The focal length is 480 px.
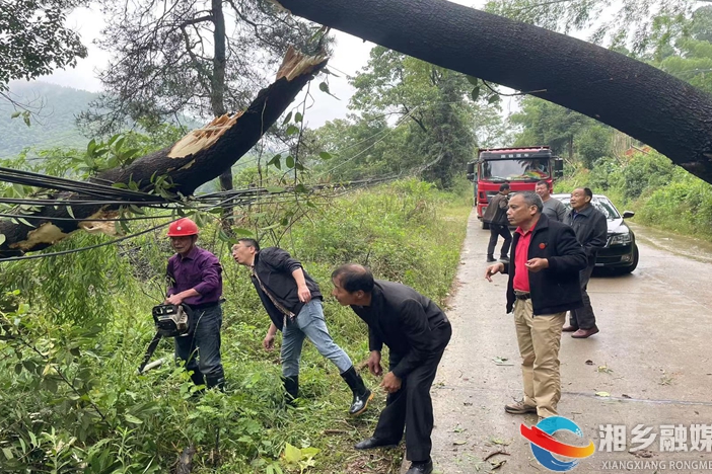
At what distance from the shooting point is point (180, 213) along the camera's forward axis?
7.57 feet

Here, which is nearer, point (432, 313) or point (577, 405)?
point (432, 313)

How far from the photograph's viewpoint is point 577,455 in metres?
3.29

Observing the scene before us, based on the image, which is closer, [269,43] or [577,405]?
[577,405]

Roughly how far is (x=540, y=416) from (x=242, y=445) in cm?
217

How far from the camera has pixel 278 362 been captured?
4861mm

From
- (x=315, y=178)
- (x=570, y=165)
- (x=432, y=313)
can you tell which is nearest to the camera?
(x=432, y=313)

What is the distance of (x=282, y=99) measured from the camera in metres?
2.15

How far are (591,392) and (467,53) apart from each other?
3.54m

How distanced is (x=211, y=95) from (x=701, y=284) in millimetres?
9118

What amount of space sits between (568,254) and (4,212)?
345 cm

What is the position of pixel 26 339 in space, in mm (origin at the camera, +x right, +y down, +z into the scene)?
(-1871, 585, 2719)

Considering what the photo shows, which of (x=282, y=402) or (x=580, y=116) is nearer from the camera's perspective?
(x=282, y=402)

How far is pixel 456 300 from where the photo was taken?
7404mm

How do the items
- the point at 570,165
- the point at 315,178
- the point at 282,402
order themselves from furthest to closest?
1. the point at 570,165
2. the point at 315,178
3. the point at 282,402

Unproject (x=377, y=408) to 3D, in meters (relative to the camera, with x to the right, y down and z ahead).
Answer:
(0.18, 1.42, 3.98)

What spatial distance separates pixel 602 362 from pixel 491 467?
2.31m

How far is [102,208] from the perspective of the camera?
237cm

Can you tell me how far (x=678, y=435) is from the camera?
3.46 m

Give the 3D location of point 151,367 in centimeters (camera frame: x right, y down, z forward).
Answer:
(-167, 106, 392)

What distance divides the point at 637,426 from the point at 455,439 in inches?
53.5

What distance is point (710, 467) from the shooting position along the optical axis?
308cm

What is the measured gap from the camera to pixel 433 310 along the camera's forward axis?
3180 millimetres
